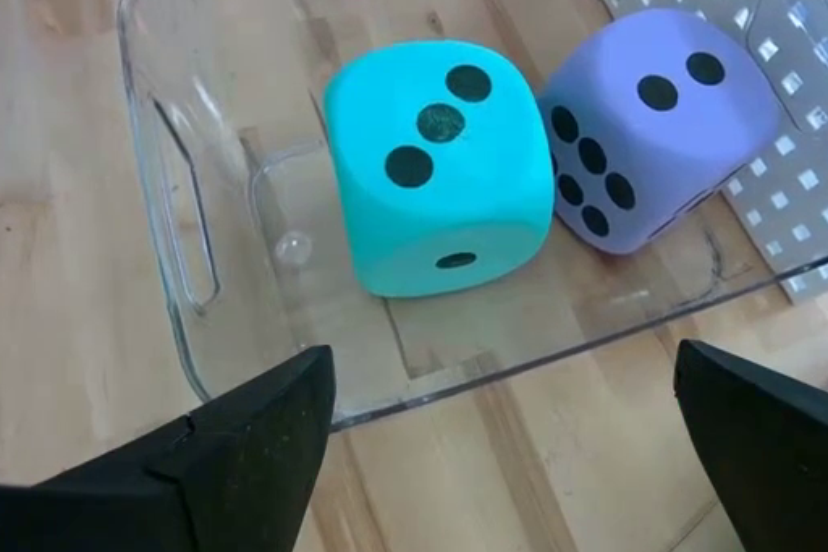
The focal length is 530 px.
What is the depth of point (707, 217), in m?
0.295
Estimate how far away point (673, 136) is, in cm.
20.5
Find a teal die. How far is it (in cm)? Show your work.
Pixel: (440, 149)
Endpoints: (339, 184), (547, 143)
Span in pixels = √((547 − 339)² + (184 − 143)²) = 212 px
Actual span ≈ 7.8 cm
Depth = focal length × actual span / span in pixels = 530 × 7.8 / 212 = 19.5 cm
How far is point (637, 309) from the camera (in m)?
0.270
